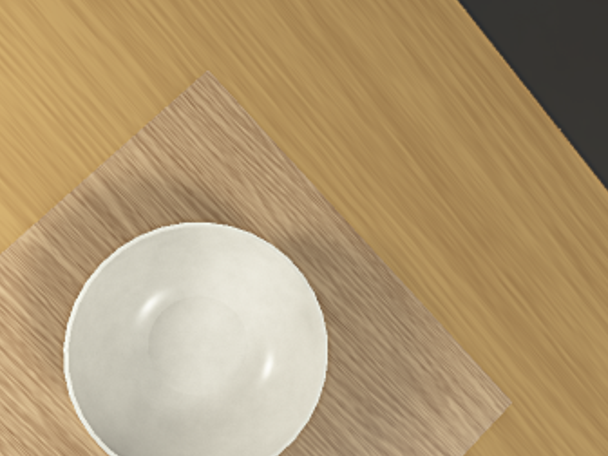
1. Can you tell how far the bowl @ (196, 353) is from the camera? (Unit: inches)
17.9 inches
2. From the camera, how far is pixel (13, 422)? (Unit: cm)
42.5 centimetres
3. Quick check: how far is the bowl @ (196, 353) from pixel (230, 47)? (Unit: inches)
9.8 inches
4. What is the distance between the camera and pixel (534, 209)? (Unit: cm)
53.0 centimetres
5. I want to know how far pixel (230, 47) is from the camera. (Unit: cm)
48.8 centimetres
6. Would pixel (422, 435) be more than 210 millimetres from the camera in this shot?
yep
